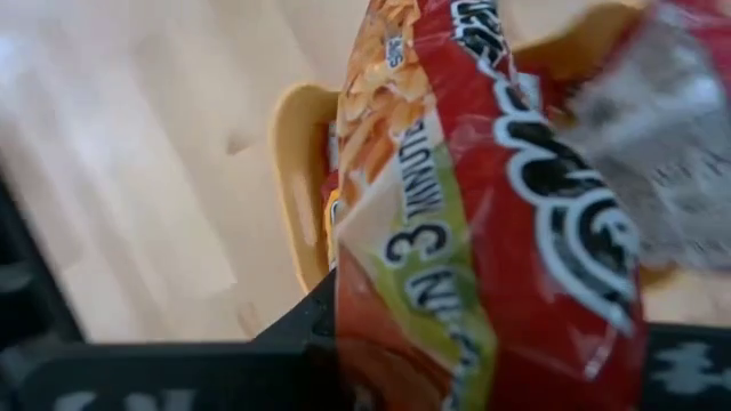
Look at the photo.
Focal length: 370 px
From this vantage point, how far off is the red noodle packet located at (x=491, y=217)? 5.4 centimetres
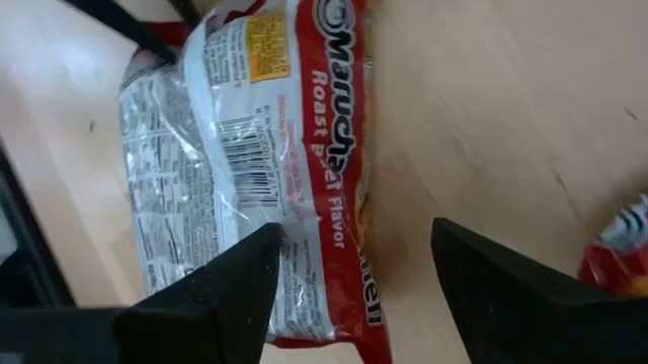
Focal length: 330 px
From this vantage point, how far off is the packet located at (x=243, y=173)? 10.6 centimetres
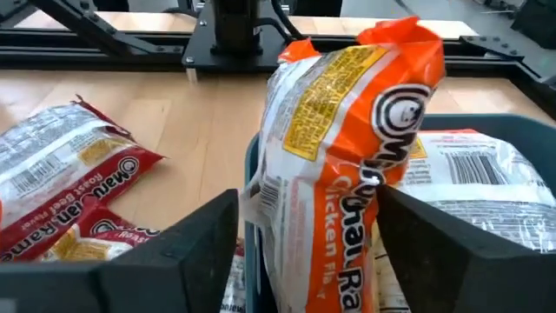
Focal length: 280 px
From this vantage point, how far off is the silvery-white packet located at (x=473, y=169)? 14.3 centimetres
